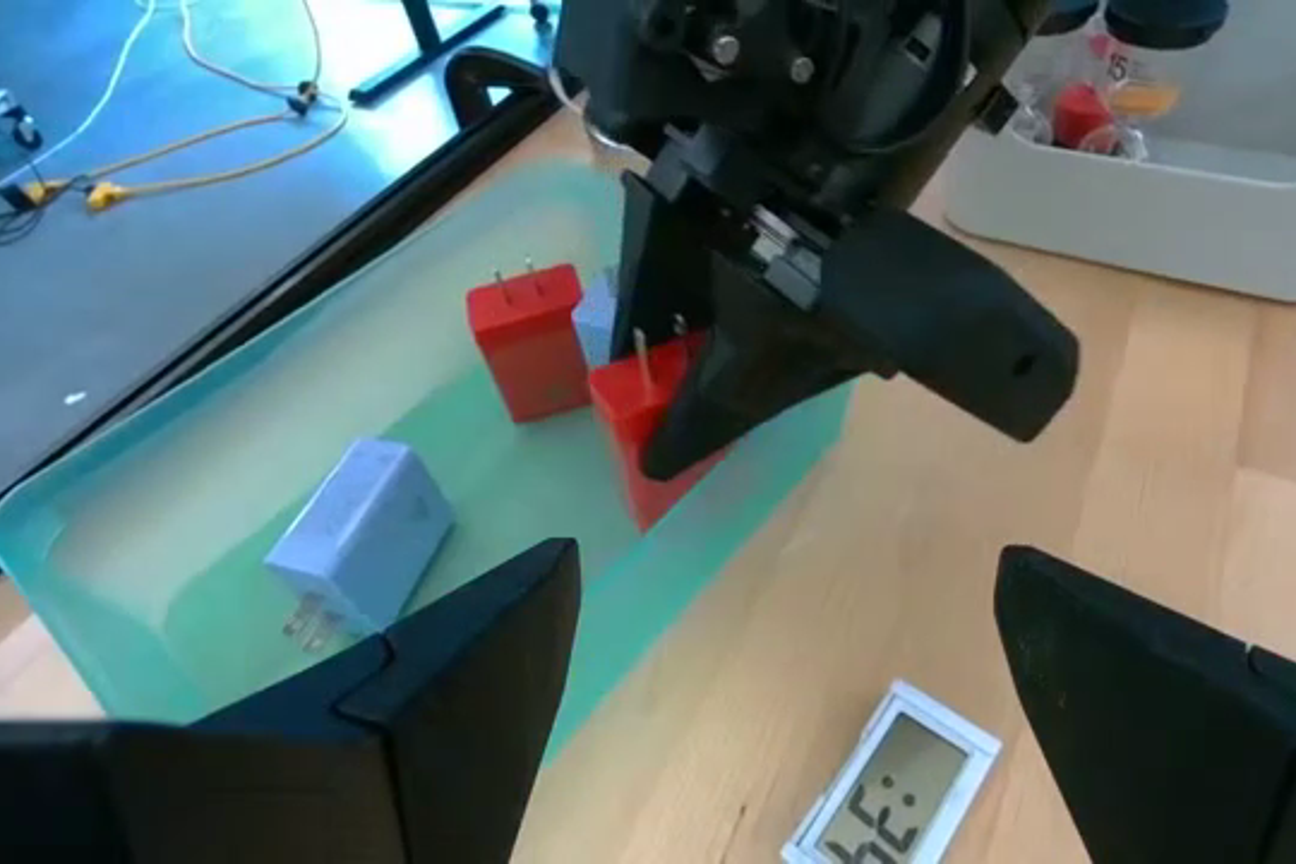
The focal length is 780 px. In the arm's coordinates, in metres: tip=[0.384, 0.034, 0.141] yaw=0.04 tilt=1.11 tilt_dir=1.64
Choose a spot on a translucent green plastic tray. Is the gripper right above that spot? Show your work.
Translucent green plastic tray: pixel (82, 541)
Where the gripper would land: below the picture
Offset right in the picture ≈ -0.235 m
Offset up in the picture ≈ 0.097 m
Picture right, in the arm's axes = (cos(yaw), sin(yaw)) = (cos(0.04), sin(0.04)) = (0.999, 0.040)
Picture up, in the arm's axes = (-sin(yaw), cos(yaw)) = (-0.040, 0.999)
Move = offset right · picture right + offset up · picture up = -0.235 · (0.999, 0.040) + 0.097 · (-0.040, 0.999) = (-0.239, 0.088) m
Goal = tip + move = (0.384, 0.034) + (-0.239, 0.088) = (0.145, 0.122) m
Distance to move = √((-0.239)² + 0.088²) = 0.255 m
Lined up (within 0.02 m)? 0.255 ≥ 0.02, so no
